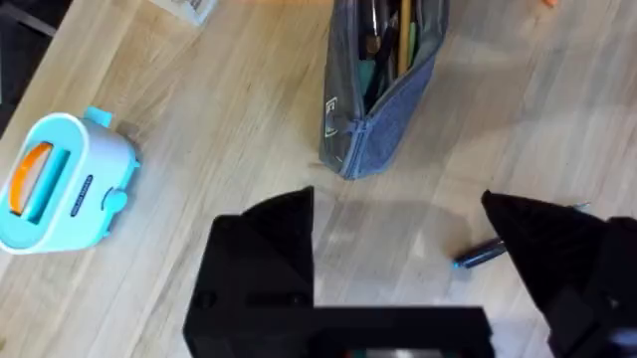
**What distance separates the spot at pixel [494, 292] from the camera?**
About 0.367 m

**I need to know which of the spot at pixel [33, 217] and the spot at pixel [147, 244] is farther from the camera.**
The spot at pixel [147, 244]

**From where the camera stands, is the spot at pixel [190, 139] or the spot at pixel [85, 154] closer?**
The spot at pixel [85, 154]

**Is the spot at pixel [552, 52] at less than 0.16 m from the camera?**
No

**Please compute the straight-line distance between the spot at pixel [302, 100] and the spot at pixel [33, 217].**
About 0.285 m

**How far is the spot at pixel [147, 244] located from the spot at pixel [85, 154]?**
About 0.125 m

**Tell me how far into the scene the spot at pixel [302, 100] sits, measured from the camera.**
About 0.413 m

